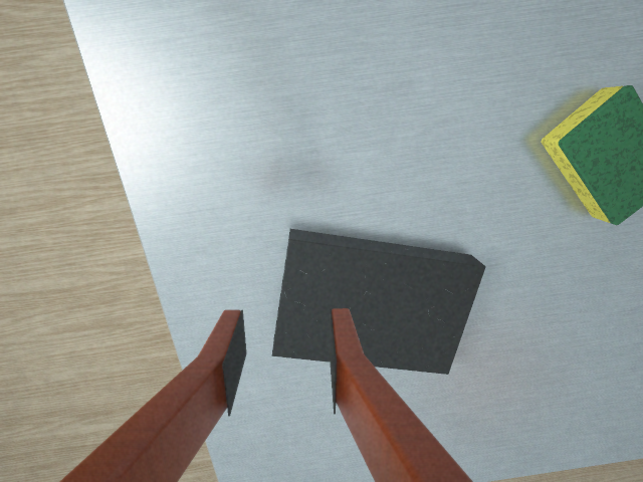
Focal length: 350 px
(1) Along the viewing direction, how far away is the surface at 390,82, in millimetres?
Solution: 258
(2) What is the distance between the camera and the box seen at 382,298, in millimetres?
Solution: 286
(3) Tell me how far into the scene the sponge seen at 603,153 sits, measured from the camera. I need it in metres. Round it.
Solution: 0.26
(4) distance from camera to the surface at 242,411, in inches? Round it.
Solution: 14
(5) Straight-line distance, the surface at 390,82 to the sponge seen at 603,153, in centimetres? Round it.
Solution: 16
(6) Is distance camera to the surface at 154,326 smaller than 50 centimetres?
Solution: No
